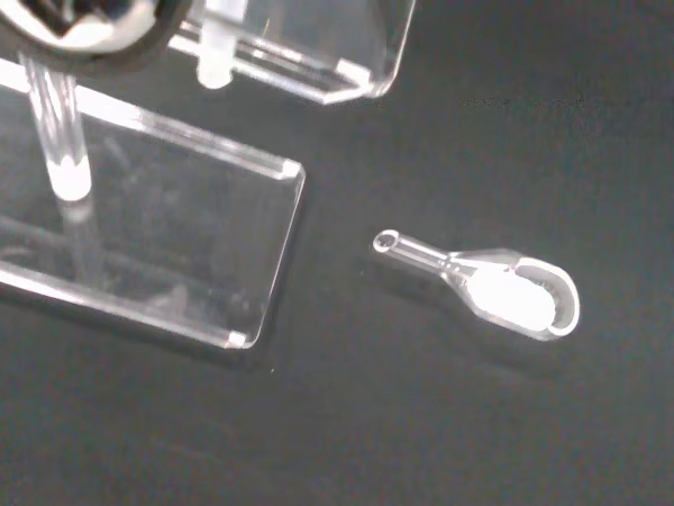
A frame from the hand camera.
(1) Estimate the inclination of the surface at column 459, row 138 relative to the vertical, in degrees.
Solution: 90 degrees
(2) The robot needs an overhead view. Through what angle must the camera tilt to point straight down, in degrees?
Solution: 26 degrees
